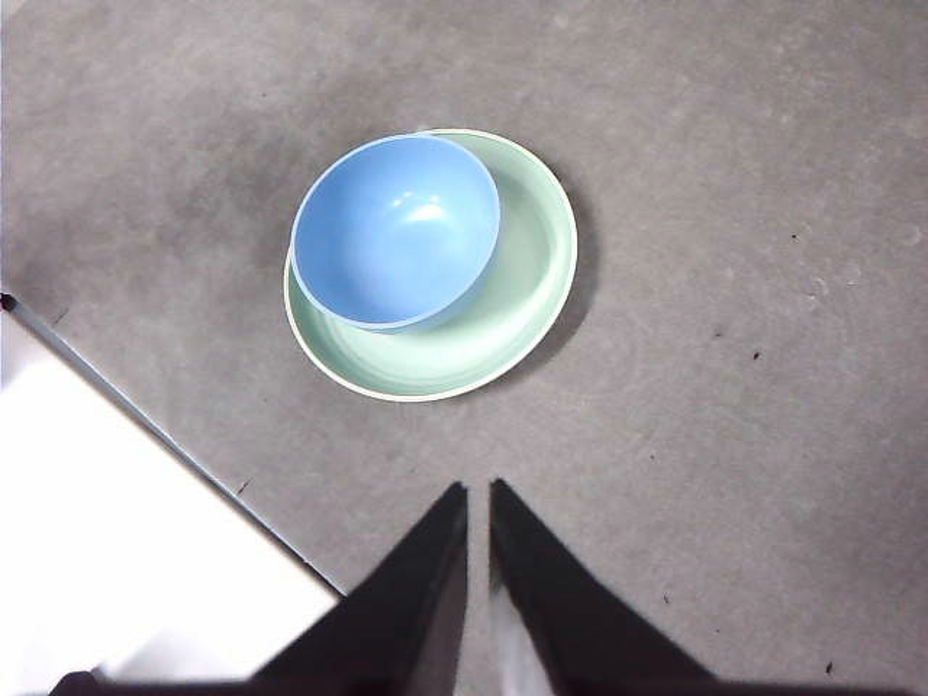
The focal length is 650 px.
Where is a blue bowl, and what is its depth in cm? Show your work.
Pixel: (398, 224)
Edge pixels: (354, 325), (437, 138)
Apparent span = √((437 − 354)² + (325 − 138)²) = 205 px
Physical span ≈ 13.4 cm
Depth = focal length × physical span / apparent span = 650 × 13.4 / 205 = 42.5 cm
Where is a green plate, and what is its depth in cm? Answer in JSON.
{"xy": [453, 358], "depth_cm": 42.1}
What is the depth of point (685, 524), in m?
0.363
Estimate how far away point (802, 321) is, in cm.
38.9
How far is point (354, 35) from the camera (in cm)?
55.8
